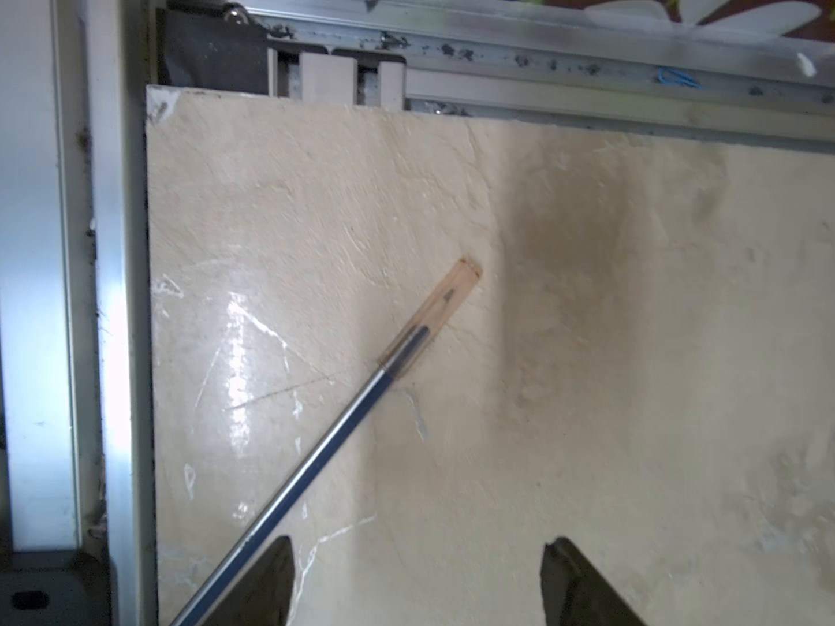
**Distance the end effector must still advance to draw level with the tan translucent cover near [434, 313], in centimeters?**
7.0 cm.

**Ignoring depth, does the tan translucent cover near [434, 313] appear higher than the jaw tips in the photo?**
Yes.

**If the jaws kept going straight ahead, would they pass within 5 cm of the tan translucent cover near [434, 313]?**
Yes.

